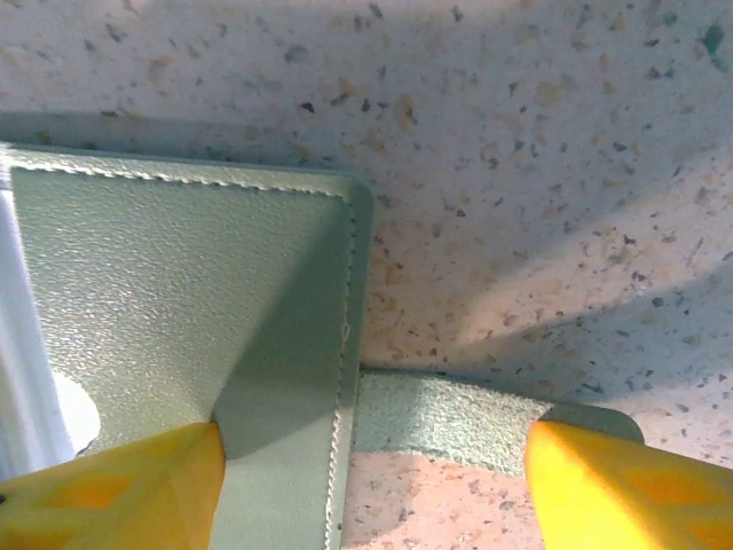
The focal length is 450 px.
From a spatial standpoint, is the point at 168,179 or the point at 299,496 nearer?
the point at 168,179

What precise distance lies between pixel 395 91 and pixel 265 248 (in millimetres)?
35

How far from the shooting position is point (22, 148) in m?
0.07

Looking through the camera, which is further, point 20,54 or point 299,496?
point 299,496

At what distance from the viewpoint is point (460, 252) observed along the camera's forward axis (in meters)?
0.09

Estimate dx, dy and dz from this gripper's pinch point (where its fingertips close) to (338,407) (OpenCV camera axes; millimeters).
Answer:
(-8, -8, 1)

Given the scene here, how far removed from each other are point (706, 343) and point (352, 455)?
8.1 centimetres

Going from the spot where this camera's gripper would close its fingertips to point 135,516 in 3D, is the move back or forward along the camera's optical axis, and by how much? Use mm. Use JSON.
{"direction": "back", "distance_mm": 32}

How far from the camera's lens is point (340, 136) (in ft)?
0.25

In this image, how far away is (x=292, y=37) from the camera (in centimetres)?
7.1

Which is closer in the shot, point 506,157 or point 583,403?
point 506,157

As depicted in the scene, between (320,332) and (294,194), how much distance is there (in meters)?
0.03

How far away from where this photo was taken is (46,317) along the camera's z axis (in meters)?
0.08

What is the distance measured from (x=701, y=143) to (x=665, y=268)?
0.02 m

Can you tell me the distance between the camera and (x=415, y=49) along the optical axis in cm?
7.2

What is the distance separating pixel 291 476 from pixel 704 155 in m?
0.10

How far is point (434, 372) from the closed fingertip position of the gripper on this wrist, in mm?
20

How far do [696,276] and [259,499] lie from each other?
0.10 metres

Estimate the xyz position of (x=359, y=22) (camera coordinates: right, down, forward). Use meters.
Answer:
(-0.001, -0.041, 0.070)

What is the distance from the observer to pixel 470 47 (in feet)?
0.24

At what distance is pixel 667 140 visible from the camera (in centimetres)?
7.8

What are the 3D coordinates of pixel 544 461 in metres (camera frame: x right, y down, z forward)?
(0.034, 0.035, 0.085)

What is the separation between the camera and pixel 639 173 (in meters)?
0.08

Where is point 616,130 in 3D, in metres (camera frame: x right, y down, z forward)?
(0.043, -0.026, 0.077)

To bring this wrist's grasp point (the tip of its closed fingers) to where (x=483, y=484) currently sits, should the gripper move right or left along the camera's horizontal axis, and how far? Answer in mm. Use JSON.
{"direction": "right", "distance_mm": 27}
